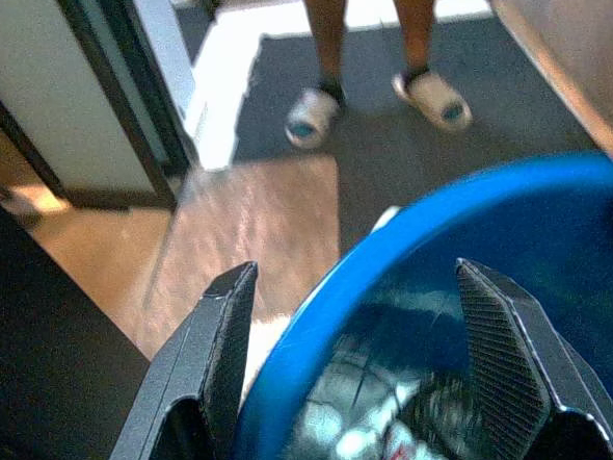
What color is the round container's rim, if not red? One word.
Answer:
Blue
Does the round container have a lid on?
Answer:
No, its top is open.
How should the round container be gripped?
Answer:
Pinch its rim between the jaws.
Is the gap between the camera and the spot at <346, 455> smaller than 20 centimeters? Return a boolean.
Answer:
False
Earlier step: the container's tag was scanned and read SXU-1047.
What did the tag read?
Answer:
SXU-1047
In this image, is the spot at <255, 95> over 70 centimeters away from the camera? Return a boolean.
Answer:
True
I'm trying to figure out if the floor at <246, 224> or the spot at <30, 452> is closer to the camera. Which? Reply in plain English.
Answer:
Pretty sure it's the spot at <30, 452>.
